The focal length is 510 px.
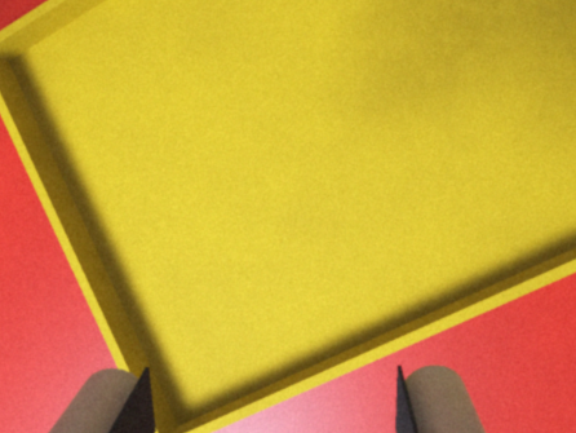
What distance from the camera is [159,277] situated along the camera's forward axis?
224 millimetres

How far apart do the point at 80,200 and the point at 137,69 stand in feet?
0.208

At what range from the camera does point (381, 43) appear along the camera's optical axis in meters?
0.194

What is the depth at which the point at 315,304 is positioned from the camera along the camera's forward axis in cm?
20.8

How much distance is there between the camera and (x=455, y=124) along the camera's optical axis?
0.623ft

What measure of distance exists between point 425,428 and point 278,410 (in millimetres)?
142

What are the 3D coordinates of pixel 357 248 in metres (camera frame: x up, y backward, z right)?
(-0.013, -0.202, 0.028)

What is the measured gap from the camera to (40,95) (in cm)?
23.1

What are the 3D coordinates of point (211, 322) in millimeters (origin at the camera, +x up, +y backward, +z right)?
(-45, -219, -32)

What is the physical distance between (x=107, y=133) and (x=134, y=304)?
0.075 metres

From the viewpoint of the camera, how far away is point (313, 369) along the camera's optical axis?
0.205m

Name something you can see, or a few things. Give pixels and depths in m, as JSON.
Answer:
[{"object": "tray", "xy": [367, 118], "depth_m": 0.198}]

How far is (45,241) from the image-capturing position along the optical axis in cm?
23.9

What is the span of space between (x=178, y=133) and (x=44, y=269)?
90mm

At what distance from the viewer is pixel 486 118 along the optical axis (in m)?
0.187
